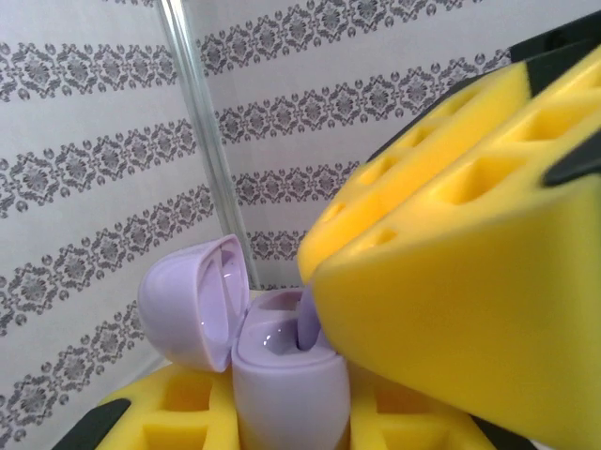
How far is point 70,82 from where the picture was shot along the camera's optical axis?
53.4 cm

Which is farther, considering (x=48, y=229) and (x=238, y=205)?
(x=238, y=205)

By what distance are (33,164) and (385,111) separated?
0.521 meters

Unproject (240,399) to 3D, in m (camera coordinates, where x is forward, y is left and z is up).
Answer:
(0.058, 0.008, -0.027)

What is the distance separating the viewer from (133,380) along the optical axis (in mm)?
606

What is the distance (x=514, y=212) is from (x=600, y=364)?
0.055 feet

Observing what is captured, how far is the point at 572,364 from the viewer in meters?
0.037

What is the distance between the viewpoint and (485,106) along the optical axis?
0.246 ft

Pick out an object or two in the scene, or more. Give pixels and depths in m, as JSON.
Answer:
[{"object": "open purple charging case", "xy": [282, 384], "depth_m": 0.055}]

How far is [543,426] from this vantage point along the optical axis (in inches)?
1.62

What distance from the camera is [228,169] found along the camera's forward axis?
2.579ft

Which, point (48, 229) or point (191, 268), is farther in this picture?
point (48, 229)

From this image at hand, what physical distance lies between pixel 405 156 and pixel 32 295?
1.829ft

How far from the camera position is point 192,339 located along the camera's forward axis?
0.199 ft

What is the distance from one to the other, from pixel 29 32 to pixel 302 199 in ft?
1.611

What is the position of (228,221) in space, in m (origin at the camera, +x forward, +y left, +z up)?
(0.816, 0.144, 0.014)

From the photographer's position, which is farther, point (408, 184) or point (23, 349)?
point (23, 349)

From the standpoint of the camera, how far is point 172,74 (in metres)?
0.704
